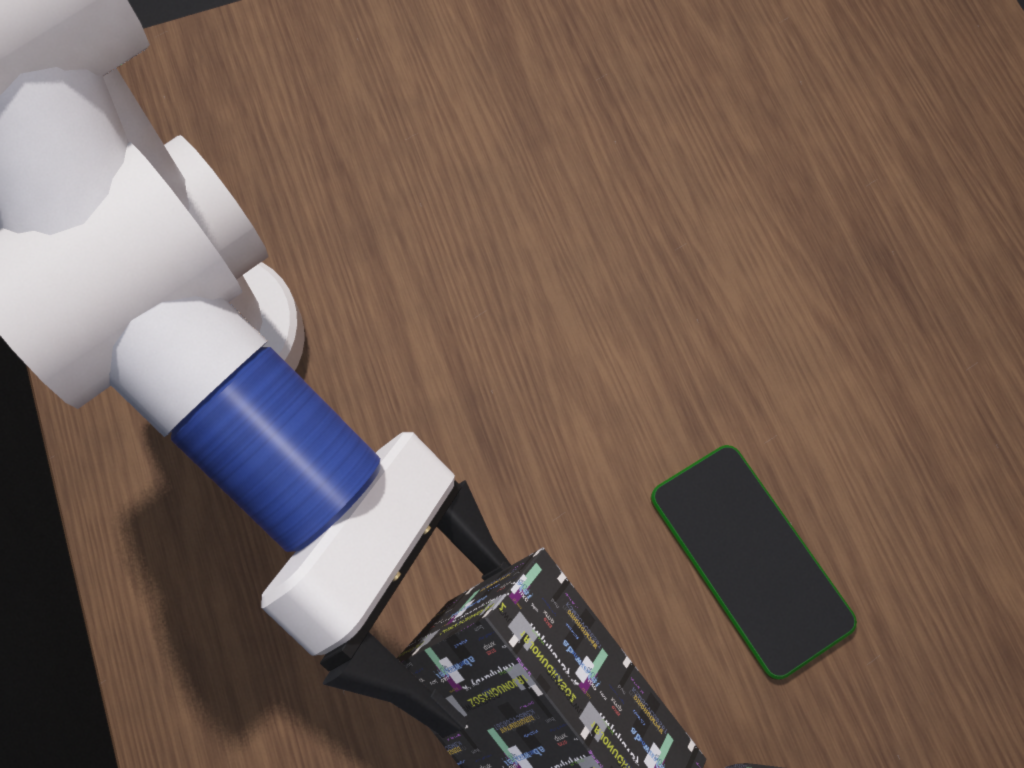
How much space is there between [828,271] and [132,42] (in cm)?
49.6

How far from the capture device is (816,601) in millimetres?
646

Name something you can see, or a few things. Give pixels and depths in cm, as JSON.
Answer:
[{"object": "phone", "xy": [753, 562], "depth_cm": 65.4}]

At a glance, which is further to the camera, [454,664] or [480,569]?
[480,569]

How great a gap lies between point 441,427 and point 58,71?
351 millimetres

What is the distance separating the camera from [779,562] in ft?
2.146

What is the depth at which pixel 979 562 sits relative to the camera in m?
0.663

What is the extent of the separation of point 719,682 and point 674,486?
0.413 feet

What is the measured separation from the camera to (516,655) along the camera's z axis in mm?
454

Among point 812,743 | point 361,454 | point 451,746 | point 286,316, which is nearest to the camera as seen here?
point 361,454

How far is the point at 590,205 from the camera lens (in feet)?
2.448

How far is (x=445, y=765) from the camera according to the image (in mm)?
621

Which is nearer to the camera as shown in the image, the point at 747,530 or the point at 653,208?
the point at 747,530

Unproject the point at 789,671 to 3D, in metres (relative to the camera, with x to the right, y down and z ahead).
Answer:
(0.172, 0.178, 0.632)

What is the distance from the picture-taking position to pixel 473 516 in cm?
52.5

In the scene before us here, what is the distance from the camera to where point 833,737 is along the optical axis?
627mm

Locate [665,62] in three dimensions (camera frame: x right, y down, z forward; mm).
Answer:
(119, -248, 787)

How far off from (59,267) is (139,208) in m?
0.039
